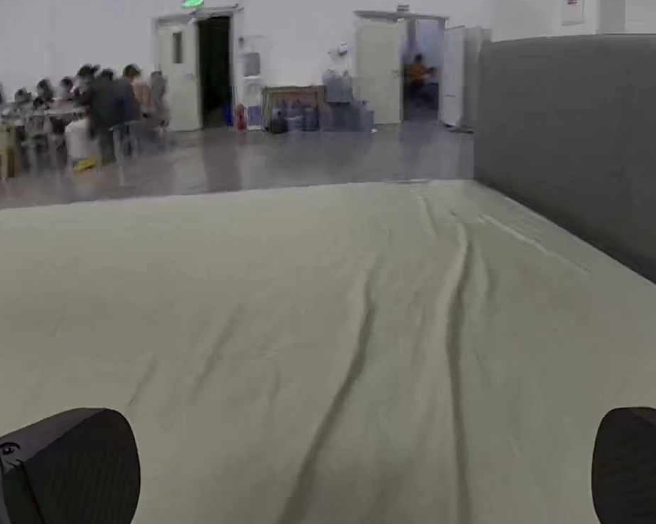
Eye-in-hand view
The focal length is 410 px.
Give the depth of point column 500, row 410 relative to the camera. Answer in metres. 0.433
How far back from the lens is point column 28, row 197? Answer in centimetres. 327.1
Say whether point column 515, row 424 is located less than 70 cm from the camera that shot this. yes
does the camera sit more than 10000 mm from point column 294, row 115 no
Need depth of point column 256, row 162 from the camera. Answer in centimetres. 443.7
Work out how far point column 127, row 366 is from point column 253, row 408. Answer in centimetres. 20.1
